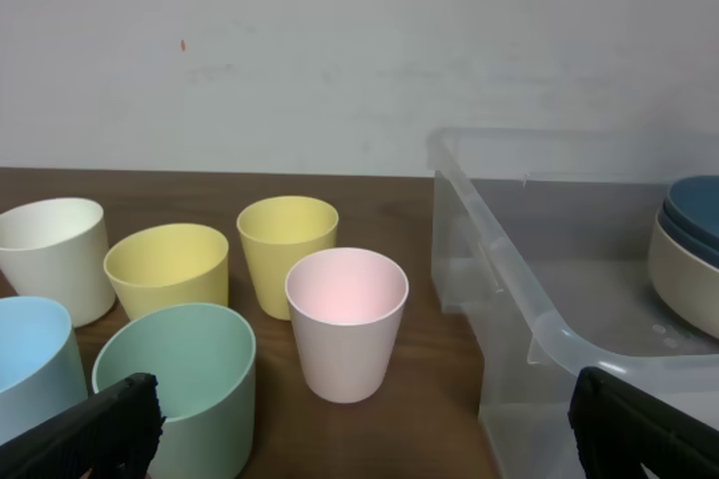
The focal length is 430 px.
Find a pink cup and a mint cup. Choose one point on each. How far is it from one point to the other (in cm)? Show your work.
Pink cup: at (346, 281), depth ≈ 30.4 cm
Mint cup: at (189, 345), depth ≈ 25.3 cm
Difference in the image plane ≈ 9.7 cm
Depth difference = 30.4 - 25.3 = 5.1 cm
Straight-line distance = √(difference in the image plane² + depth difference²) = √(9.7² + 5.1²) = 11.0 cm
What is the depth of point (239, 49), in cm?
51.4
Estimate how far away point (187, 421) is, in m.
0.186
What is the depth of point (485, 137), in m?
0.361
